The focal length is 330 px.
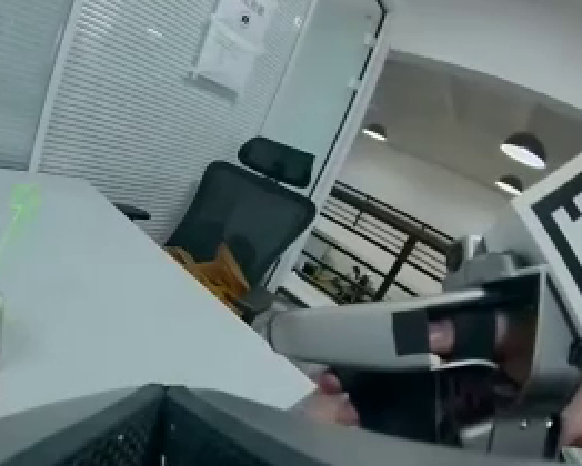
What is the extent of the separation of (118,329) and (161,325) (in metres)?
0.083

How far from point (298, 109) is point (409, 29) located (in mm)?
1248

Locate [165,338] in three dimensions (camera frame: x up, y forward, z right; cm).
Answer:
(-17.1, 49.1, -18.8)

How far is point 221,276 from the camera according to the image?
3.901ft

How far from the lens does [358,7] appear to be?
6.810 feet

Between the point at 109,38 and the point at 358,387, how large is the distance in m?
1.144

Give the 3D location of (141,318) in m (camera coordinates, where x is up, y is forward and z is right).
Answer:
(-0.145, 0.501, -0.237)

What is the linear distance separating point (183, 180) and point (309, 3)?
1.124 metres

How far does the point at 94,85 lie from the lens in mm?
896

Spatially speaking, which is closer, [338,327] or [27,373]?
[338,327]

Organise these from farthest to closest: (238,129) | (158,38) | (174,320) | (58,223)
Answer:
(238,129) > (158,38) > (58,223) > (174,320)

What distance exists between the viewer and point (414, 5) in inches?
93.88

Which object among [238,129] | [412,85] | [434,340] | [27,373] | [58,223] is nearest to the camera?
[434,340]

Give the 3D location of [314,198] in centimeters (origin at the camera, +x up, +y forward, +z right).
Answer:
(25.2, 257.7, 17.5)

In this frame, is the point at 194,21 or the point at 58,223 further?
the point at 194,21

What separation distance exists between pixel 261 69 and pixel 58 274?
1354 mm

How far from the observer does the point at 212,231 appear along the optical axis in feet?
4.429

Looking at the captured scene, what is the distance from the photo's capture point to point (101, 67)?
0.886 m

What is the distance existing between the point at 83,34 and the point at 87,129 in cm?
31.7

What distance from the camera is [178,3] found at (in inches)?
39.86

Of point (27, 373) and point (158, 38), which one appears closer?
point (27, 373)

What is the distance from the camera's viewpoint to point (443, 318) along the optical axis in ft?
0.525

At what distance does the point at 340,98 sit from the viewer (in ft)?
7.635
